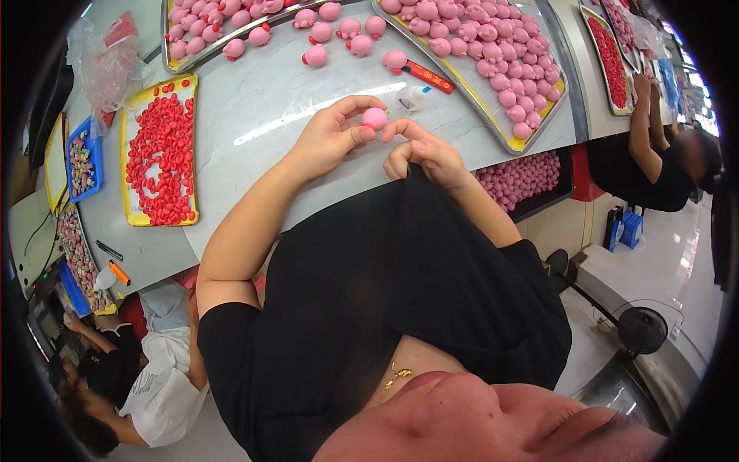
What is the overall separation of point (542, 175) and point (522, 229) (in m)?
0.64

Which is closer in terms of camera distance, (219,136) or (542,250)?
(219,136)

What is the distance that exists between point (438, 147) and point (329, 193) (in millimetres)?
157

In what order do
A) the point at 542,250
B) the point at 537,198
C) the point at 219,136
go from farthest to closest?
the point at 542,250 > the point at 537,198 > the point at 219,136

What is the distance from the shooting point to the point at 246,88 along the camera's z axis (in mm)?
257

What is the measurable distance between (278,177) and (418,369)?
23.9cm

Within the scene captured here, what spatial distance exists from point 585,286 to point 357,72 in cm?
232.2

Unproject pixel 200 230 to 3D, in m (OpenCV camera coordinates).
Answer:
(-0.287, -0.001, 0.322)

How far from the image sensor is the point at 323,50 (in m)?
0.24

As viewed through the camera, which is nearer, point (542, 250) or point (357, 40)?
point (357, 40)

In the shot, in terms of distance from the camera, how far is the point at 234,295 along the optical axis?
0.843 feet

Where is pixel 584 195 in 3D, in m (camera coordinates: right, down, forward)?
(1.130, -0.187, 0.847)

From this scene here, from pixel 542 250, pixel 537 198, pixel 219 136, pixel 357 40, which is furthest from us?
pixel 542 250

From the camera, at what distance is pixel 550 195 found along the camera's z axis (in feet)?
2.77

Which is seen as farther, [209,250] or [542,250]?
[542,250]

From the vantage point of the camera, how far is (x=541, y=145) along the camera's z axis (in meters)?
0.35

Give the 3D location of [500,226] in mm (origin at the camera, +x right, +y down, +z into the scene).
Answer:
(195, -8, 317)

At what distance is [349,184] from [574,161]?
115.5 centimetres

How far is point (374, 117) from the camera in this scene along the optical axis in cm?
24.6

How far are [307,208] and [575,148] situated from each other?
1160 millimetres

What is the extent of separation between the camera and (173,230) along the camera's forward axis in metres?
0.30

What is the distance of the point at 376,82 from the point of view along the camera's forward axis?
0.929 ft

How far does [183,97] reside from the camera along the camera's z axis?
0.768 feet
